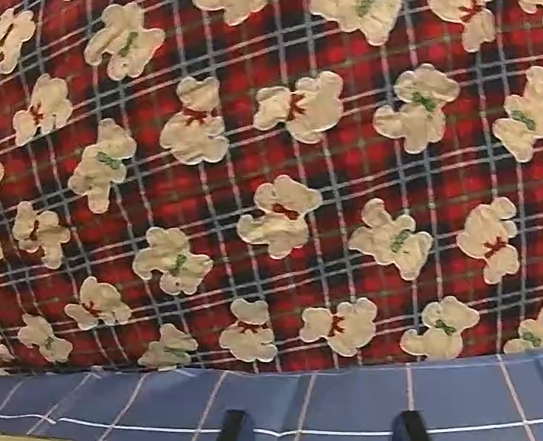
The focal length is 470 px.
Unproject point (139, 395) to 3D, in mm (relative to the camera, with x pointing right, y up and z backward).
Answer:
(-133, -167, -424)

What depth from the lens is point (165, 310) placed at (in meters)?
0.440

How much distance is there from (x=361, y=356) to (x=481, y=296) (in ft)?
0.424

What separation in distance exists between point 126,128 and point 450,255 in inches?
12.00

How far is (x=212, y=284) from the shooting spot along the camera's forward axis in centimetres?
42.5

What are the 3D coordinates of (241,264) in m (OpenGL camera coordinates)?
(-0.027, -0.039, -0.416)

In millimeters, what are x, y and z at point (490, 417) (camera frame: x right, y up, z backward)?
(168, -147, -307)

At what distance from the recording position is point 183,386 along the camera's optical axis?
42.6cm

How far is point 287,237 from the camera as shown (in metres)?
0.402

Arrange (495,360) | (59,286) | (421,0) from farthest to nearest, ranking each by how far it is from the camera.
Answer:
(59,286) → (495,360) → (421,0)

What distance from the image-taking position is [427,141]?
0.370 meters

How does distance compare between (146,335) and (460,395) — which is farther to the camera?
(146,335)

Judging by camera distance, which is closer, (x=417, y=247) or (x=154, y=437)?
(x=154, y=437)

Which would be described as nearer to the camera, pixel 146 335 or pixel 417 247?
pixel 417 247

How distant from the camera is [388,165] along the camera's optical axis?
1.239 feet

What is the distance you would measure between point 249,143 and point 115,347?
0.840ft

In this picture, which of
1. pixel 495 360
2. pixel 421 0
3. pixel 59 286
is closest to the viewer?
pixel 421 0

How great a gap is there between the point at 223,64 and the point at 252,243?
15.6 cm

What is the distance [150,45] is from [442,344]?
14.89 inches

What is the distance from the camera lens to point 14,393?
1.501ft

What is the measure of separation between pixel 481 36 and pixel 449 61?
0.037m

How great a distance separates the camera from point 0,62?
395 mm

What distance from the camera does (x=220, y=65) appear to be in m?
0.369
